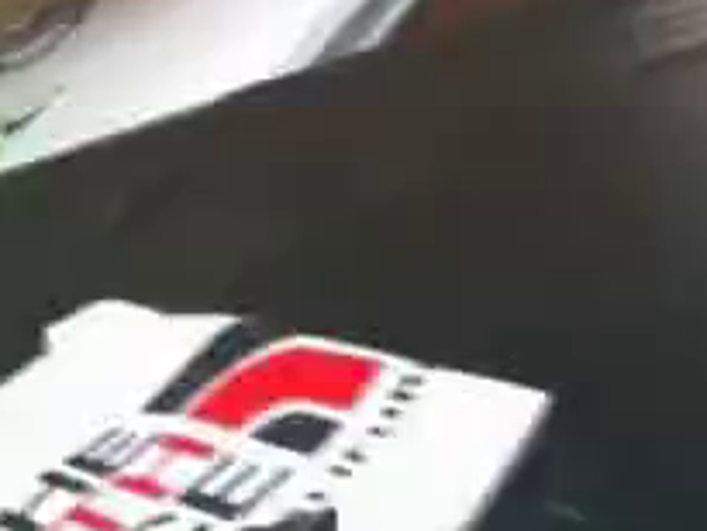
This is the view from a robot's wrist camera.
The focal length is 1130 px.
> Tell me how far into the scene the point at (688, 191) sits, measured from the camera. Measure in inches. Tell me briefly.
The camera sees the point at (688, 191) at a depth of 15.9 in.
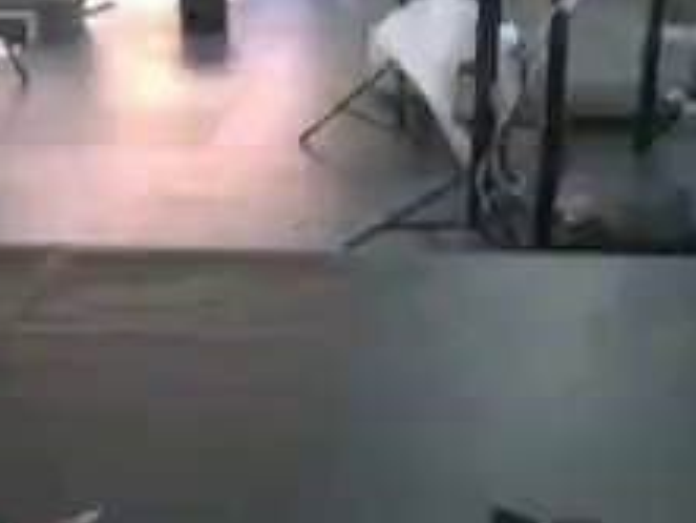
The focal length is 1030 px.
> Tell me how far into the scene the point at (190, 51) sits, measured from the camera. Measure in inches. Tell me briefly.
The camera sees the point at (190, 51) at a depth of 193.9 in.
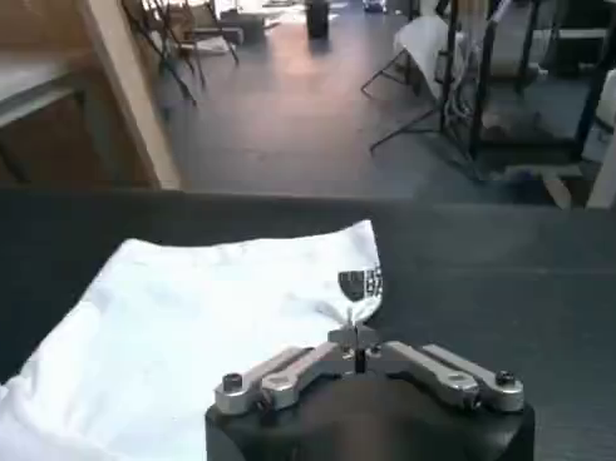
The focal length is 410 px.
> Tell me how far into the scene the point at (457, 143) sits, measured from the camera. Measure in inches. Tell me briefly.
The camera sees the point at (457, 143) at a depth of 84.6 in.
